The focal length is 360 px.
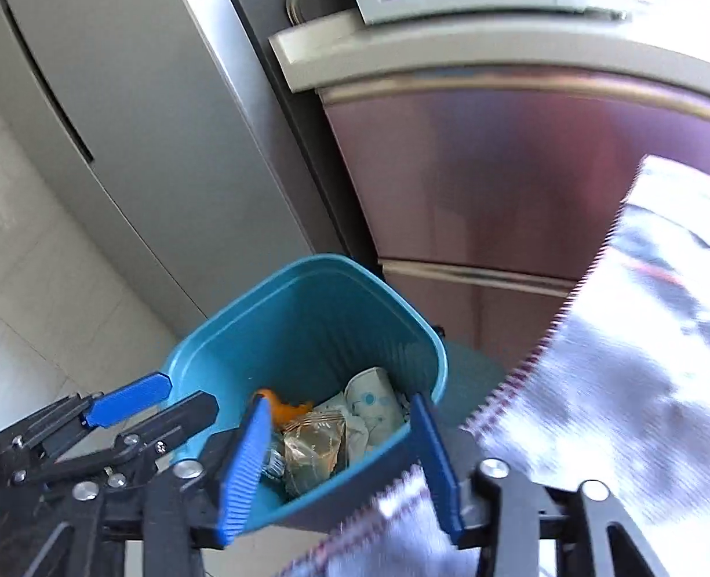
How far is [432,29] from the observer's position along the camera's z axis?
1.141ft

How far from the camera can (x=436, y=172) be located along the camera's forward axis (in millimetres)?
457

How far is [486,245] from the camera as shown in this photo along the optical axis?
0.514 meters

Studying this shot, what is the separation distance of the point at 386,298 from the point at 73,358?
1.269 meters

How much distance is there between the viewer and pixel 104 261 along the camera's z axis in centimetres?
104.6

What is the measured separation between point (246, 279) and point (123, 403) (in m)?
0.559

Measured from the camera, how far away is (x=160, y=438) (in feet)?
0.408

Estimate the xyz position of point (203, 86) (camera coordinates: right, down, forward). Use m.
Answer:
(-0.186, -0.261, 0.369)

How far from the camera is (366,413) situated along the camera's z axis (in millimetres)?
319

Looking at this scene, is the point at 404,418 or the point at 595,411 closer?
the point at 595,411

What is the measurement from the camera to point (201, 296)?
0.872 m

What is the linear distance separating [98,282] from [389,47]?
120.7 centimetres

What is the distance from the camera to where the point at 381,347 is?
314mm

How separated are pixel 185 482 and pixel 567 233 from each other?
50.5cm

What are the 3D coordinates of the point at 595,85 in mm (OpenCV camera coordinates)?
(258, -222, 270)

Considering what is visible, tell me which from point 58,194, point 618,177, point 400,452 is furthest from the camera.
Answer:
point 58,194

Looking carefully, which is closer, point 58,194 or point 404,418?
point 404,418
